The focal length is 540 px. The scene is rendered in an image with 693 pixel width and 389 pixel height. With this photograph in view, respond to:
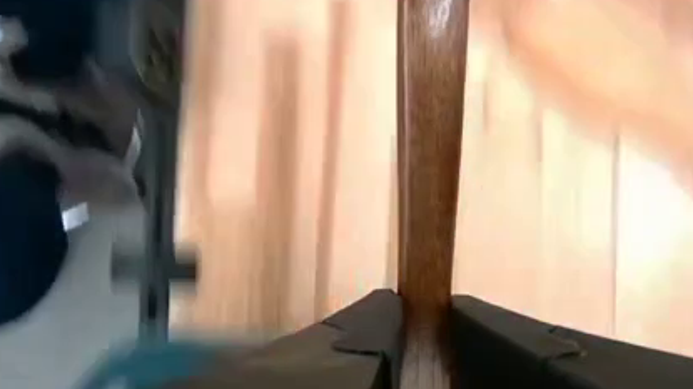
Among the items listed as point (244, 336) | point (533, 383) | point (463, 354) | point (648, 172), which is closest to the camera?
point (533, 383)

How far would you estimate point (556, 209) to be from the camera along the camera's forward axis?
31.2 centimetres

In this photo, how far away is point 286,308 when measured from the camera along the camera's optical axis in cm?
34.0

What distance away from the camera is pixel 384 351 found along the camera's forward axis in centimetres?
6.3

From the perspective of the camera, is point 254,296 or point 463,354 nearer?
point 463,354

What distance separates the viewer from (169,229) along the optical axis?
36.1cm

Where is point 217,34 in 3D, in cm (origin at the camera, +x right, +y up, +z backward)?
(-8.4, 10.6, -37.1)

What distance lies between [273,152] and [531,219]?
16.6cm

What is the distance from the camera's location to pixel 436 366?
0.102 metres

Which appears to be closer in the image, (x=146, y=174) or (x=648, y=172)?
(x=648, y=172)

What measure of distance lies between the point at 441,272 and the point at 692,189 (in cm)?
26.5

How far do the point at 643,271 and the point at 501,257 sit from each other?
0.080 m

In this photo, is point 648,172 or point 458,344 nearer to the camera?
point 458,344

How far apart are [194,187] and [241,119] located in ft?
0.178

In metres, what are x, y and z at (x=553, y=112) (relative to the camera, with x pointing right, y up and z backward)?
(0.123, 0.048, -0.318)

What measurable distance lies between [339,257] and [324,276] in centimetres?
1.5

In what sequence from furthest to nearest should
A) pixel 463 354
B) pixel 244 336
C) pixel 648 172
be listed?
1. pixel 244 336
2. pixel 648 172
3. pixel 463 354

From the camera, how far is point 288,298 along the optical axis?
34.1 centimetres

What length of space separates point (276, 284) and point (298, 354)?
0.287m

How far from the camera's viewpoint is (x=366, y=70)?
1.133 ft

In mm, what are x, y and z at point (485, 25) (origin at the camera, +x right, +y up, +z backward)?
(85, 102, -333)

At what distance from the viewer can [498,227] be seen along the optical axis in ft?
1.042

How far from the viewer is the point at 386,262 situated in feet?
1.080
